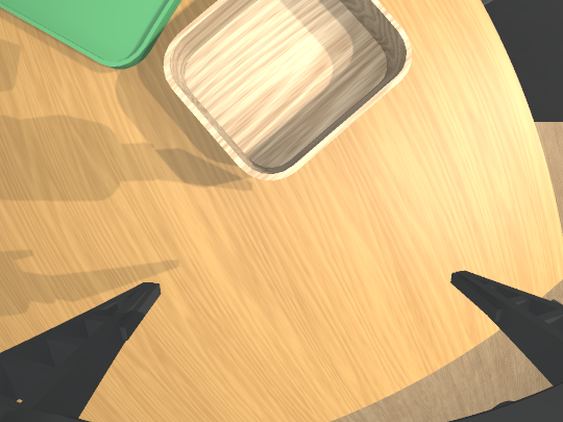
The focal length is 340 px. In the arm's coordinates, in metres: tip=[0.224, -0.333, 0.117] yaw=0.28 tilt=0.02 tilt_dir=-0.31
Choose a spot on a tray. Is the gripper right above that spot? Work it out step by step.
Tray: pixel (287, 60)
Where the gripper would land: (291, 213)
Gap right in the picture ≈ -0.001 m
Gap up in the picture ≈ 0.092 m
Picture right, in the arm's axes = (cos(yaw), sin(yaw)) = (cos(0.28), sin(0.28)) = (0.961, 0.276)
Picture up, in the arm's axes = (-sin(yaw), cos(yaw)) = (-0.276, 0.961)
Move = gap right × picture right + gap up × picture up = -0.001 × (0.961, 0.276) + 0.092 × (-0.276, 0.961) = (-0.026, 0.088) m
New position = tip + move = (0.224, -0.333) + (-0.026, 0.088) = (0.198, -0.245) m
Length of the move = √((-0.026)² + 0.088²) = 0.092 m
Lined up (within 0.02 m)? 0.092 ≥ 0.02, so no
